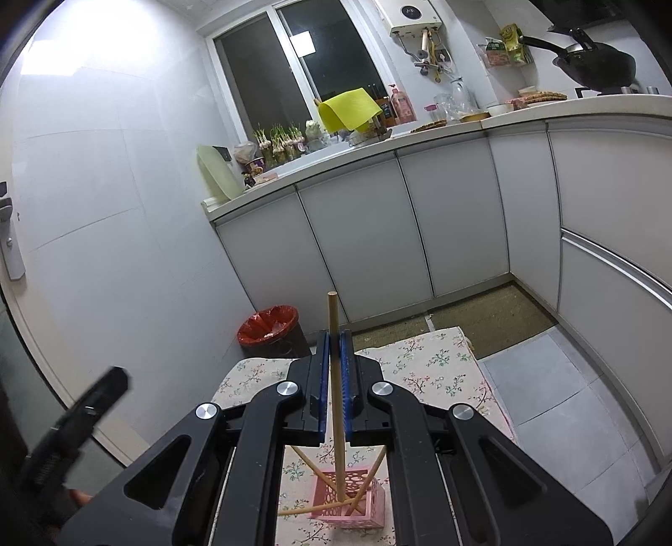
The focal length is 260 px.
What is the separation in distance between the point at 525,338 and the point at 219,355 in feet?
3.652

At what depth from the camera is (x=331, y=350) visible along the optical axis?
0.369 ft

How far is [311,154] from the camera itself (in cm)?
139.6

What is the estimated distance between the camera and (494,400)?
0.347 m

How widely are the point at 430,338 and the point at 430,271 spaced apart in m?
0.543

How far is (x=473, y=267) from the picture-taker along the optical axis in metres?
1.020

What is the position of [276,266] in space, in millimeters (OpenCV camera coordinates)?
(-250, -33, 1065)

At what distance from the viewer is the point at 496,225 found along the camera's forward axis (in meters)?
0.933

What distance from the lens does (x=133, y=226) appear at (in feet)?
1.903

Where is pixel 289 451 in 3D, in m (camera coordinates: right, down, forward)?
(-0.088, 0.329, 0.397)

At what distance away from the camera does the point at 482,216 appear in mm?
925

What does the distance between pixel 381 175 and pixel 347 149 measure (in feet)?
1.881

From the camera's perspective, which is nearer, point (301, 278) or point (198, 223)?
point (198, 223)

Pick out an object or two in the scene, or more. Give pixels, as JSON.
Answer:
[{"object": "upright chopstick", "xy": [335, 336]}]

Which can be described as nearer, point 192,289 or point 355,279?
point 192,289

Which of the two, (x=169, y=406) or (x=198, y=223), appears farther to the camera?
(x=198, y=223)

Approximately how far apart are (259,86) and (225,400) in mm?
1754

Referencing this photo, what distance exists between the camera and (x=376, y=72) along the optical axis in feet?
4.118
